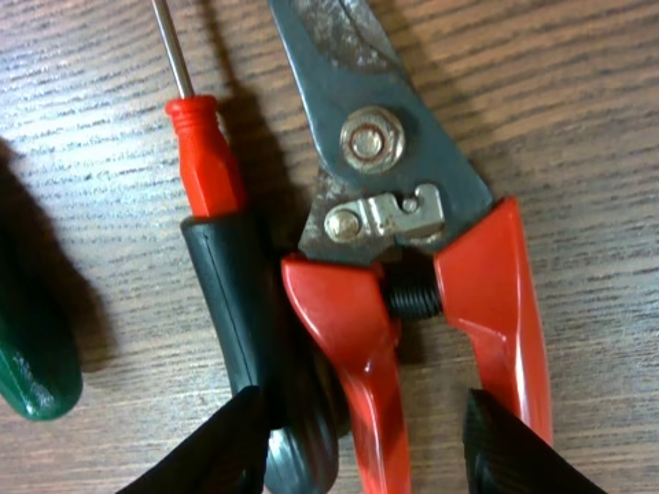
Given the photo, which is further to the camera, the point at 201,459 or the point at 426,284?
the point at 426,284

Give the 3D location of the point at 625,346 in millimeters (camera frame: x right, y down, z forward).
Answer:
(69, 23, 98)

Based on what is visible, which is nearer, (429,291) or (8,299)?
(429,291)

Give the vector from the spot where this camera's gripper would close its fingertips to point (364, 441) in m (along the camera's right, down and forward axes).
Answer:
(0.000, 0.008, 0.003)

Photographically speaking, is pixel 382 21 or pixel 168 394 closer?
pixel 382 21

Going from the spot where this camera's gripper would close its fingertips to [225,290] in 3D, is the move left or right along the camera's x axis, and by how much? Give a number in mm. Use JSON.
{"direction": "left", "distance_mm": 29}

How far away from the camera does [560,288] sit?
3.82 inches

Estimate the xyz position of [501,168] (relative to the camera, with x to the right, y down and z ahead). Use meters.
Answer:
(0.037, -0.017, 0.091)

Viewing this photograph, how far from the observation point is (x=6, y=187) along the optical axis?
0.120 meters

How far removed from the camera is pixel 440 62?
3.44 inches

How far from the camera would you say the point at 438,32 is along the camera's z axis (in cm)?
8.6

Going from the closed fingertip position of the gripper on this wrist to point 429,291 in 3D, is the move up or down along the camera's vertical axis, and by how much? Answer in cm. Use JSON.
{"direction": "up", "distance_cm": 2.6}

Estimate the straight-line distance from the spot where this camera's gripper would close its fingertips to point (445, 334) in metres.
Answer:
0.028

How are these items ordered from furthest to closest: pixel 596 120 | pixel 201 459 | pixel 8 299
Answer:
pixel 8 299 → pixel 596 120 → pixel 201 459

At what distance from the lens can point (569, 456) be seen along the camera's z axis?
111mm

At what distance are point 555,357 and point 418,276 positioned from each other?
0.044 meters

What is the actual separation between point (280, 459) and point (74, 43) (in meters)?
0.104

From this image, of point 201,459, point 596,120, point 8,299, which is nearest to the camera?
point 201,459

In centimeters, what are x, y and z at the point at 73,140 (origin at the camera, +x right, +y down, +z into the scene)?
(-6.1, -2.6, 11.1)

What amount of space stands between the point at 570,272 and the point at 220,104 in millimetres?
86

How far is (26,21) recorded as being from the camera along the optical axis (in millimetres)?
104

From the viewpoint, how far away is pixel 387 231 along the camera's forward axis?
0.087 meters

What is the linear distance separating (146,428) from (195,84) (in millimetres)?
102

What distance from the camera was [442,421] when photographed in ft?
0.379

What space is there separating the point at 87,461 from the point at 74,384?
0.041 metres

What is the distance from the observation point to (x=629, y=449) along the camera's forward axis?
0.107 meters
